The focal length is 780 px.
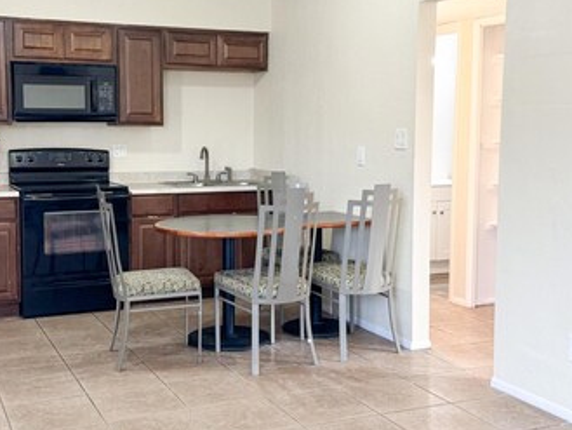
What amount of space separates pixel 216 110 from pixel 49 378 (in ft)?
9.96

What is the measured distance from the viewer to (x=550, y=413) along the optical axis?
12.0ft

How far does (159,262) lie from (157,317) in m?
0.51

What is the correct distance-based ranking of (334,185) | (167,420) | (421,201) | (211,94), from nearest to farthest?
1. (167,420)
2. (421,201)
3. (334,185)
4. (211,94)

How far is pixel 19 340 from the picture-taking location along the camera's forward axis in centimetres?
472

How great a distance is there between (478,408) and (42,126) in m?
3.73

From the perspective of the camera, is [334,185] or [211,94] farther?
[211,94]

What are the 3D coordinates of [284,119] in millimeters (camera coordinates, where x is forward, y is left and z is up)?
(6023, 17, 742)

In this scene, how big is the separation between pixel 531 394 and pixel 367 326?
1.46m

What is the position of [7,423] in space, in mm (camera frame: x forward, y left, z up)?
(3389, 1241, -932)

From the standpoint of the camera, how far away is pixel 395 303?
476 centimetres

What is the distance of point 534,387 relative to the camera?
12.4 ft

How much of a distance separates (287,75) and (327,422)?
3159 millimetres

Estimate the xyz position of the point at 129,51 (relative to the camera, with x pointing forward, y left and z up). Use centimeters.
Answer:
(573, 117, 122)

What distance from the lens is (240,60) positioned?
6122 millimetres

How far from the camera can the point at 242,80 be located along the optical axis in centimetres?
650

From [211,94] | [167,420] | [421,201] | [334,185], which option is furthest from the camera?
[211,94]

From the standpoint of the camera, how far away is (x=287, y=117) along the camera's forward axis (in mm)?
5970

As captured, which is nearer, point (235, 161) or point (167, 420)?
point (167, 420)

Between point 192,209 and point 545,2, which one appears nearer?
point 545,2

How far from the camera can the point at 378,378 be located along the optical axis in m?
4.13

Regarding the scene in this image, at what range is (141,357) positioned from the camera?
440cm

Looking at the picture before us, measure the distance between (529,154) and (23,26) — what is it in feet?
11.7
